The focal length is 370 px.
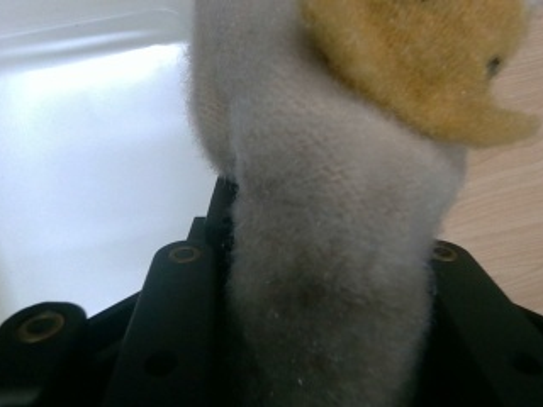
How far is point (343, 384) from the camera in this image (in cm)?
6.4

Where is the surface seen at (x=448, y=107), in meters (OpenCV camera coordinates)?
(0.033, -0.018, 0.068)

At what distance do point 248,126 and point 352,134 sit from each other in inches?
0.73

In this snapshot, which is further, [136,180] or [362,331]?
[136,180]

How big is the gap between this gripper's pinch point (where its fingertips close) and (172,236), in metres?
0.18

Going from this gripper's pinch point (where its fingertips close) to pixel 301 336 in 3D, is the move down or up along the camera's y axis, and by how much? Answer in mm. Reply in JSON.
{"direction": "down", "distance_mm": 22}

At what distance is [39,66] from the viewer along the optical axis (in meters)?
0.25

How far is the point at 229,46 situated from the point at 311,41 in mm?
16

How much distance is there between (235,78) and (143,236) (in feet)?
0.72

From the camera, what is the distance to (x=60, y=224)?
0.26 metres

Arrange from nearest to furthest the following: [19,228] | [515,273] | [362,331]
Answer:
[362,331] → [19,228] → [515,273]

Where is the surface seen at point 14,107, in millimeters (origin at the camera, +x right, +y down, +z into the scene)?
(-178, -66, 250)

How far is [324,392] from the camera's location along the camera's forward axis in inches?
2.55

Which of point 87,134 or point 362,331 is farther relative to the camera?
point 87,134

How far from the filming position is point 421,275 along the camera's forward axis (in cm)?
6.9

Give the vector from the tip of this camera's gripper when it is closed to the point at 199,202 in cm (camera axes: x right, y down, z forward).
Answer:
(-6.2, -0.3, 16.4)

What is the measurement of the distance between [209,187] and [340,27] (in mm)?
221

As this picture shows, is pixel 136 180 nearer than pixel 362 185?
No

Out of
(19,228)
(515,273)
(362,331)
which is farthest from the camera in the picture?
(515,273)

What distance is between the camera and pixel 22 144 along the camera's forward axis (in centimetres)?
25.2

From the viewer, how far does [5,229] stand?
0.25 meters

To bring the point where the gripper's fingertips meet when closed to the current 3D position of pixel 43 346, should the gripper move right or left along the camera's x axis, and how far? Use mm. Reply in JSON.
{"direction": "left", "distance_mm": 44}

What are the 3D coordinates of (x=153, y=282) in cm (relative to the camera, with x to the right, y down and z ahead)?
(-2.3, 1.5, 7.1)

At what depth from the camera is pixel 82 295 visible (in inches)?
10.30

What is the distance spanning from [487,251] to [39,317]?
0.35m

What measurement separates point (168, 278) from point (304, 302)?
0.088 feet

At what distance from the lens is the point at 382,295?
0.211 feet
